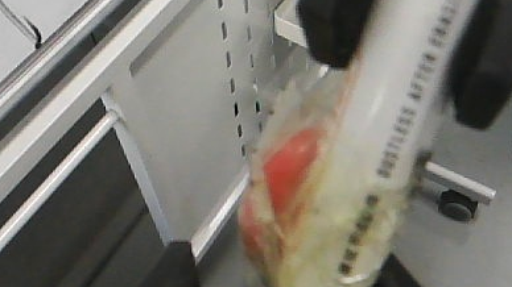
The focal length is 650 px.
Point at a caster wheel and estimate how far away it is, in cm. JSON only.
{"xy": [454, 203], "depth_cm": 122.4}
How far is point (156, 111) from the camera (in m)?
0.556
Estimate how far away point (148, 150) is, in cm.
56.7
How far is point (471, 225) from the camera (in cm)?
124.8
